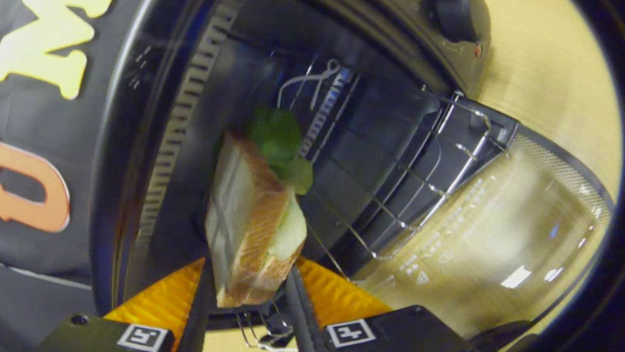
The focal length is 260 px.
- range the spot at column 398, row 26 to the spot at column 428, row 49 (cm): 2
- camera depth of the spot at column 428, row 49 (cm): 10
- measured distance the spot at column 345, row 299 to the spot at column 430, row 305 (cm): 9
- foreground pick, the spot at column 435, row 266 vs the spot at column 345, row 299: spot at column 345, row 299
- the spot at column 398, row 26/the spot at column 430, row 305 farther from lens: spot at column 430, row 305
